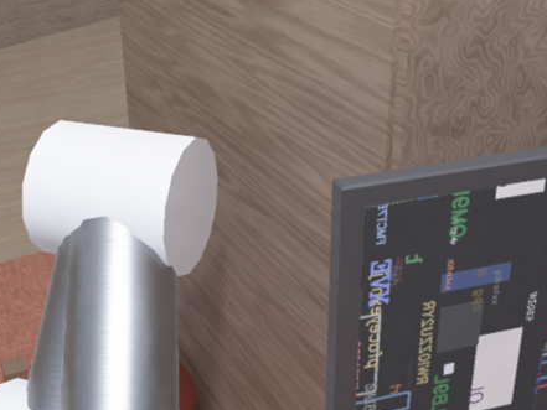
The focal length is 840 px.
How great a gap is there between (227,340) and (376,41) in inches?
12.67

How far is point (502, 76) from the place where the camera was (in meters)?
0.401

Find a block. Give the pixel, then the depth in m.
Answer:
[15,369], 0.765 m

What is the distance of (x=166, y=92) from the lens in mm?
630

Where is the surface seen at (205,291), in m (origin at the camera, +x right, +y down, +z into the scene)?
(-0.053, 0.067, 0.656)

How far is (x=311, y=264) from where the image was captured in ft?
1.595

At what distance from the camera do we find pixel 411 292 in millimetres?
313

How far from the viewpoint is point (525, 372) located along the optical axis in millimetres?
352

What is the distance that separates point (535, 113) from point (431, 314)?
151 mm

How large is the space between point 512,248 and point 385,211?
0.191 ft

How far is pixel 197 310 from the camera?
26.86 inches

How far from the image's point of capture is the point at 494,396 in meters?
0.352

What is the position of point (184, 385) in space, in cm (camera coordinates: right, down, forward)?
(-7.4, 14.9, 70.0)

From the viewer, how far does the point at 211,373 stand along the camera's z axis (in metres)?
0.688
